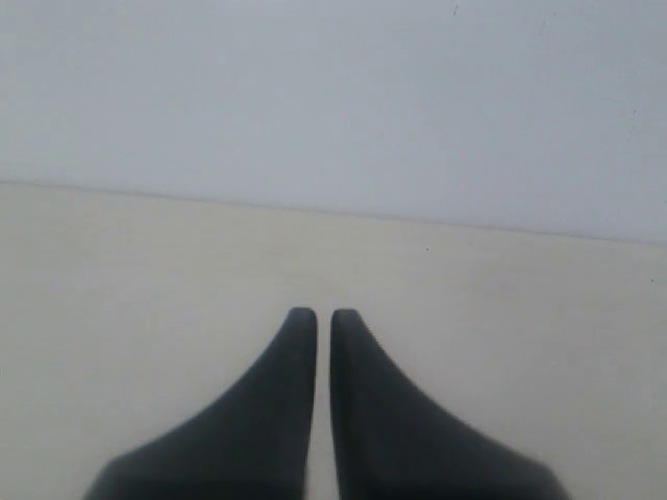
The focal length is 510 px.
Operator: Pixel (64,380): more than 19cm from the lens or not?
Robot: yes
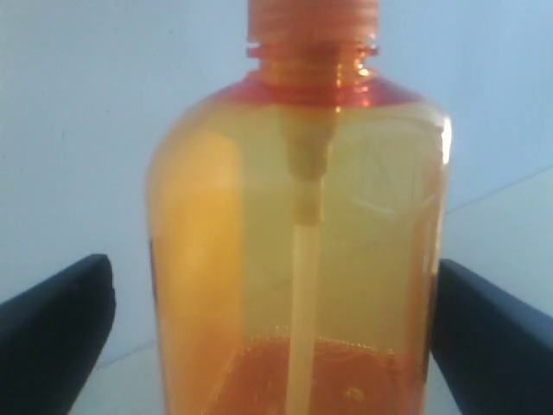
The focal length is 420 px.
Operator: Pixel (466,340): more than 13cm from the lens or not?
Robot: no
